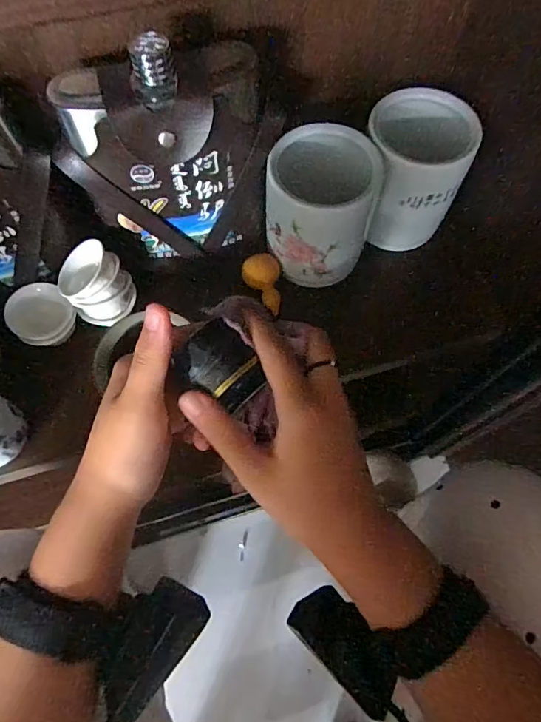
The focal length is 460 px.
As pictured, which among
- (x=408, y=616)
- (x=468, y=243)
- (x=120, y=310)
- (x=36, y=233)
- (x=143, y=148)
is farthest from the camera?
(x=468, y=243)

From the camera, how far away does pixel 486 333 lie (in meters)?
0.465

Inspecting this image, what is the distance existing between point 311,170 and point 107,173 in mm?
163

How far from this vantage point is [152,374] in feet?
0.775

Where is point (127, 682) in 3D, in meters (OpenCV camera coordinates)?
(-0.080, 0.180, 0.256)

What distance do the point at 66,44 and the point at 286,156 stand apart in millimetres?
177

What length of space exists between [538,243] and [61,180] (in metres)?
0.409

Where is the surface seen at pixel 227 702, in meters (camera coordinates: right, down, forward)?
(-0.064, 0.502, 0.674)

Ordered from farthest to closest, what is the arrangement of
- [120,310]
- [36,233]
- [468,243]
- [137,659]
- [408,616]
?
[468,243] → [120,310] → [36,233] → [137,659] → [408,616]

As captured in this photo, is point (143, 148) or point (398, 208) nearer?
point (143, 148)

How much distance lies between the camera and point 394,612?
0.234m

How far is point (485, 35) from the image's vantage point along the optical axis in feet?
1.262

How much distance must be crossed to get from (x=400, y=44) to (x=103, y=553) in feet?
1.484

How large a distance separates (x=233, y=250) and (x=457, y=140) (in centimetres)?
22.1

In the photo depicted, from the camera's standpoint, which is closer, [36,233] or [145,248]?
[36,233]

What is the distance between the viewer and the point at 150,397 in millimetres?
239

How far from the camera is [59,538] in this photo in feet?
0.787

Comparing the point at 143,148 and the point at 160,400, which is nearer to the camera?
the point at 160,400

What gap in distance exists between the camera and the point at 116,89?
12.38 inches

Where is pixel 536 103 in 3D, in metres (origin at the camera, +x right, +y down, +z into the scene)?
(0.225, -0.218, 0.388)

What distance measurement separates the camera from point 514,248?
1.410ft

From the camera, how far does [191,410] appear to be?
24.6 centimetres

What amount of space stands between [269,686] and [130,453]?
638 millimetres
